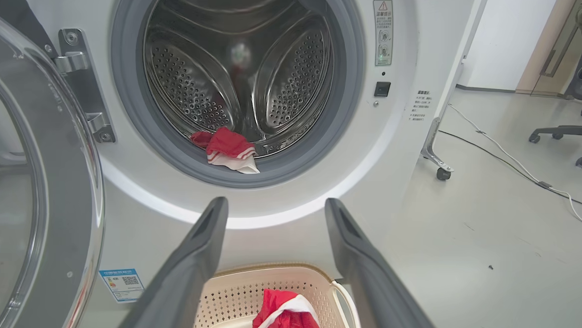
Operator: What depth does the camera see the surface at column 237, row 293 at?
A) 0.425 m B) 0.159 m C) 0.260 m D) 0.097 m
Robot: A
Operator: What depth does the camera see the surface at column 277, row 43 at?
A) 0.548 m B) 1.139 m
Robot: A
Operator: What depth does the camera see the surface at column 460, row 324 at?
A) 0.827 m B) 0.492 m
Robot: B
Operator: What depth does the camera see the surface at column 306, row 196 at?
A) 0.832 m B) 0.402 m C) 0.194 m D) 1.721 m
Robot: B
